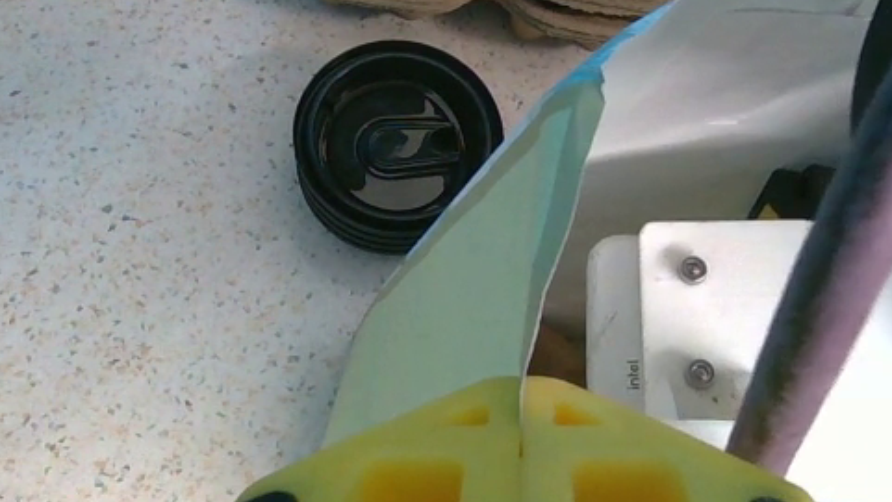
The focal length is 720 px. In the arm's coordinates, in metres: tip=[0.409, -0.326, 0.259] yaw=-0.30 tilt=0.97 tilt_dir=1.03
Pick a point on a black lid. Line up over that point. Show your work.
Black lid: at (397, 125)
Going straight down, the gripper lands at: (342, 475)
Gap right in the picture ≈ 0.006 m
Gap up in the picture ≈ 0.145 m
Picture right, in the arm's axes = (cos(yaw), sin(yaw)) = (cos(-0.30), sin(-0.30)) = (0.955, -0.296)
Picture up, in the arm's axes = (-sin(yaw), cos(yaw)) = (0.296, 0.955)
Move = gap right × picture right + gap up × picture up = 0.006 × (0.955, -0.296) + 0.145 × (0.296, 0.955) = (0.049, 0.137) m
Target = tip + move = (0.409, -0.326) + (0.049, 0.137) = (0.458, -0.189) m
Length of the move = √(0.049² + 0.137²) = 0.145 m
Already lined up (within 0.02 m)? 0.145 ≥ 0.02, so no
